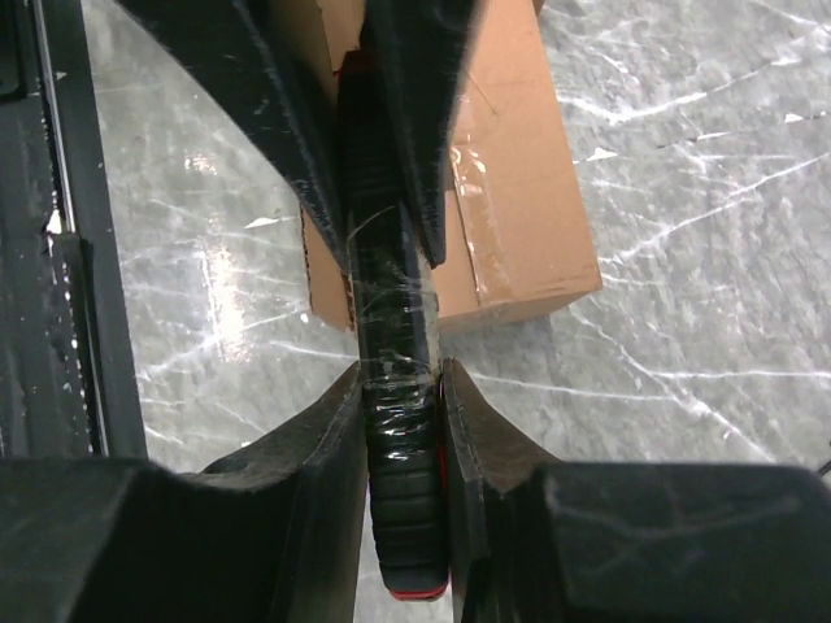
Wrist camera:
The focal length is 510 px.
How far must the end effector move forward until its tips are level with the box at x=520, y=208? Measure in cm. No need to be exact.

18

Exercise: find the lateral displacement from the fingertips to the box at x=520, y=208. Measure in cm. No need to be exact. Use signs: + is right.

6

